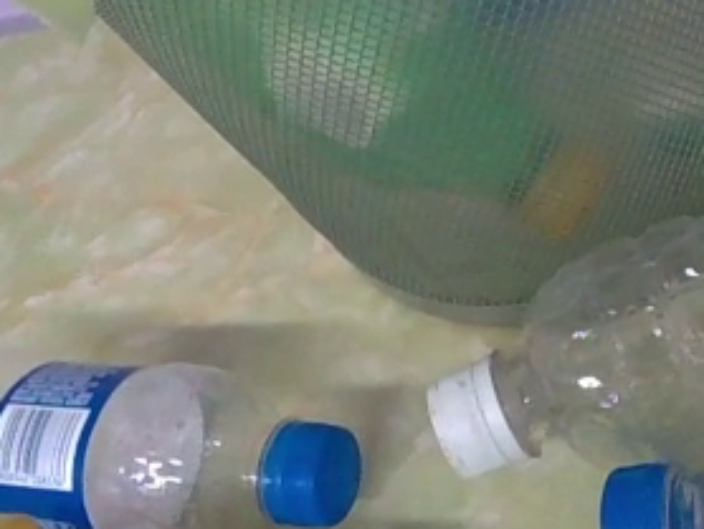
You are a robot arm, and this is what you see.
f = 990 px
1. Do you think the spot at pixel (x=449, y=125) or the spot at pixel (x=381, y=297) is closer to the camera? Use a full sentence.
Between the spot at pixel (x=449, y=125) and the spot at pixel (x=381, y=297), the one more in the foreground is the spot at pixel (x=449, y=125).
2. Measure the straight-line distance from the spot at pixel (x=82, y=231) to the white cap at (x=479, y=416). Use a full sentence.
The vector from the spot at pixel (x=82, y=231) to the white cap at (x=479, y=416) has a length of 25.9 centimetres.
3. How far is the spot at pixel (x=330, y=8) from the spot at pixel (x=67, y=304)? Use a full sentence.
The spot at pixel (x=330, y=8) and the spot at pixel (x=67, y=304) are 27.0 centimetres apart.
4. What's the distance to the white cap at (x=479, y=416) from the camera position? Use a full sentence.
From where the picture was taken, the white cap at (x=479, y=416) is about 27.3 centimetres away.
